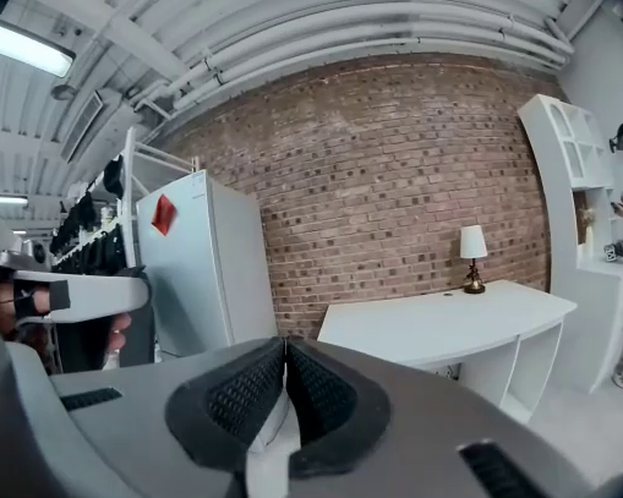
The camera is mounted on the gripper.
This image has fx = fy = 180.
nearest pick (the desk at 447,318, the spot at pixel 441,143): desk at 447,318
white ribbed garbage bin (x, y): not in the image
